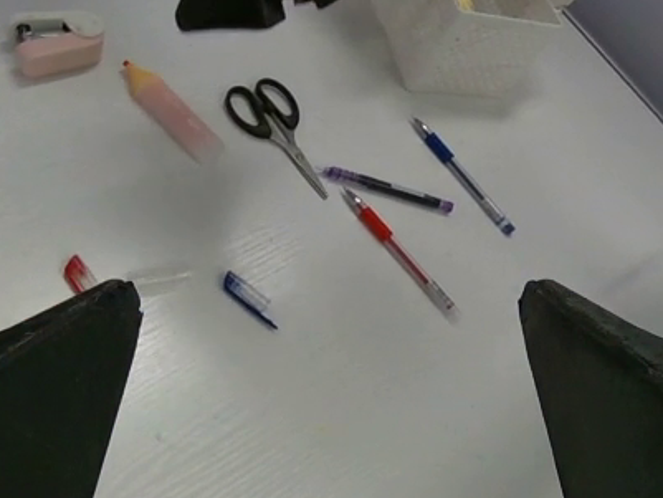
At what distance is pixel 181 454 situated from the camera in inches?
14.68

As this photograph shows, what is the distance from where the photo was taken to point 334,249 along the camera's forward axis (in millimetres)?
482

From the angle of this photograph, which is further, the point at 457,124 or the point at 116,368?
the point at 457,124

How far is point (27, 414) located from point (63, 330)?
0.056ft

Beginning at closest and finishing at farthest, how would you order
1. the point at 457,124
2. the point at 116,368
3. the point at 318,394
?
1. the point at 116,368
2. the point at 318,394
3. the point at 457,124

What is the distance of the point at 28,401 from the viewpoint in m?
0.105

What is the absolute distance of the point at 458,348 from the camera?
1.577 feet

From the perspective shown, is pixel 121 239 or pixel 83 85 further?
pixel 83 85

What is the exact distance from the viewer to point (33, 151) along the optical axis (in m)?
0.429

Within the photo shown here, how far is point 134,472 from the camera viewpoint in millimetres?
359

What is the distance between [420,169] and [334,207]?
10.0 cm

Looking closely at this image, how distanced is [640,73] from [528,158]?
30.8 centimetres

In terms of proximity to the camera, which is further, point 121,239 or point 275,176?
point 275,176

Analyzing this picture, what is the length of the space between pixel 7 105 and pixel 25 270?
12.6 cm

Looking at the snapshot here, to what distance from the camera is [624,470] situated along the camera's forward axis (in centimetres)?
9.6

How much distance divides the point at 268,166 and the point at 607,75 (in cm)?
48.4

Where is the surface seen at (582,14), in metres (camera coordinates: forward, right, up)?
(0.832, 0.334, 0.312)

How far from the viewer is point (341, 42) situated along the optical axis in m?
0.600

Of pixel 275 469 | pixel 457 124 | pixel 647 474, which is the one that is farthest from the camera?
pixel 457 124

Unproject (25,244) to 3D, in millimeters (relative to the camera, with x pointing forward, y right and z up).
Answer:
(398, -186, 3)

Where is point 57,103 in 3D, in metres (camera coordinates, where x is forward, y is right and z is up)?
(0.454, -0.192, 0.102)

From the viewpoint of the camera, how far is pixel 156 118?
1.564 ft

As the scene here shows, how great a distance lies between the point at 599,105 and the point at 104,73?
530 millimetres
